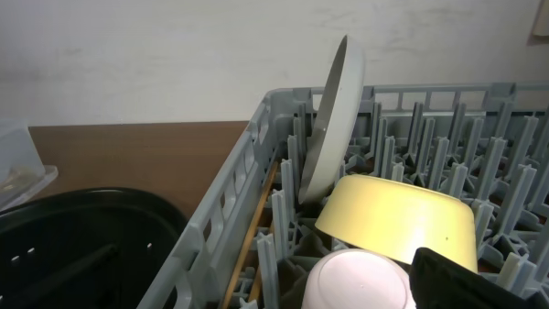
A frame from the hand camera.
The horizontal offset in the image from the tool tip to the pink cup at (356, 286) is 2 in to the right.
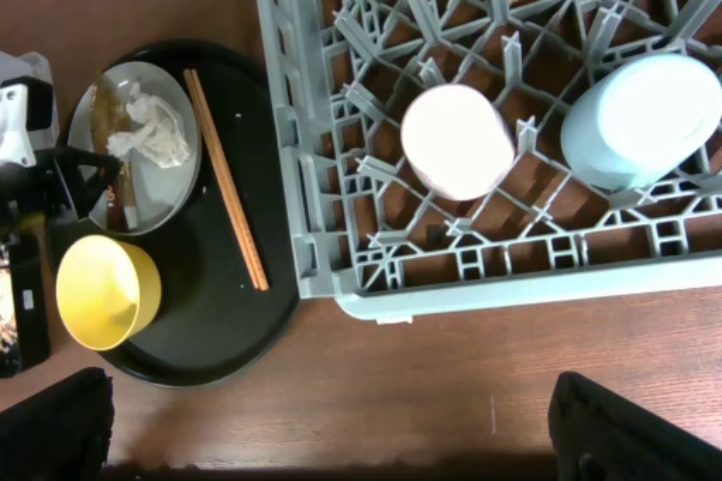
The horizontal offset in the image from the tool tip to the pink cup at (456, 140) is 3 in to the right.
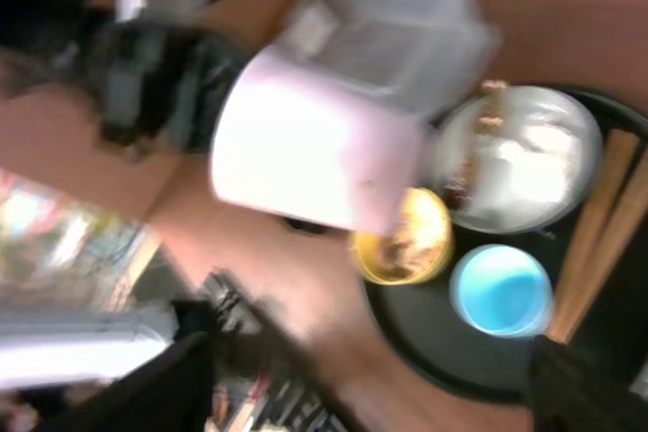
The horizontal offset in the image from the tool tip to the white tissue at (536, 149) is 7 in to the right.
